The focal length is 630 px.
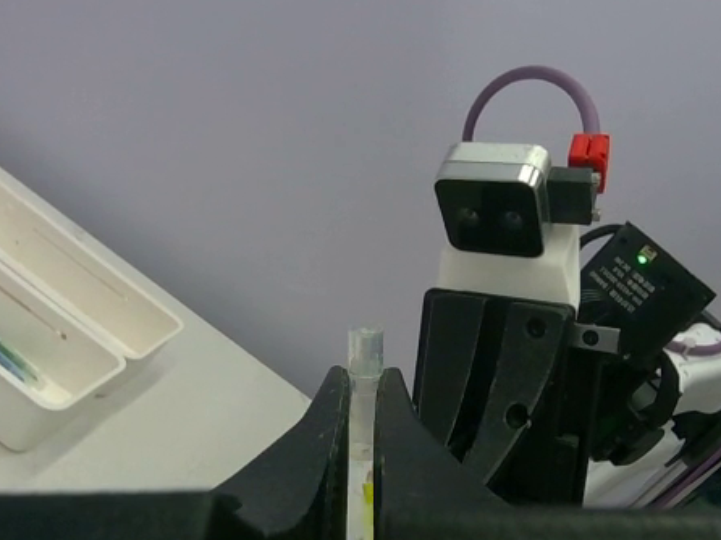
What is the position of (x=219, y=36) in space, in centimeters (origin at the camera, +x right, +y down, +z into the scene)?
(-15.8, -26.2, 73.2)

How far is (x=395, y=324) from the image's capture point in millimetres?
773

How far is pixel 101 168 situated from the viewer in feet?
2.627

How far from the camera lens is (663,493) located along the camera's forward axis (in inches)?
28.75

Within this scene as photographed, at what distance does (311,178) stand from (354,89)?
11.3cm

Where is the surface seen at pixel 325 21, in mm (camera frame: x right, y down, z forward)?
(-37, -269, 704)

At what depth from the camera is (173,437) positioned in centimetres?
58.1

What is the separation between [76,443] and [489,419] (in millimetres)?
412

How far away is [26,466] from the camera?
469mm

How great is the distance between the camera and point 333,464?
0.295 feet

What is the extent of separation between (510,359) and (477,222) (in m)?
0.056

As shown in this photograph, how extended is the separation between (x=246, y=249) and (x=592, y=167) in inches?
23.28

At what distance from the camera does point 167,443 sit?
57.1 centimetres

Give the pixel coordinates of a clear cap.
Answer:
(364,353)

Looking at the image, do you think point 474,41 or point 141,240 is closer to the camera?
point 474,41

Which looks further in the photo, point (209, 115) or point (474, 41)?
point (209, 115)

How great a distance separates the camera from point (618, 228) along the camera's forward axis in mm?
306

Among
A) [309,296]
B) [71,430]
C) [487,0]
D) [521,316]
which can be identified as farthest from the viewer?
[309,296]
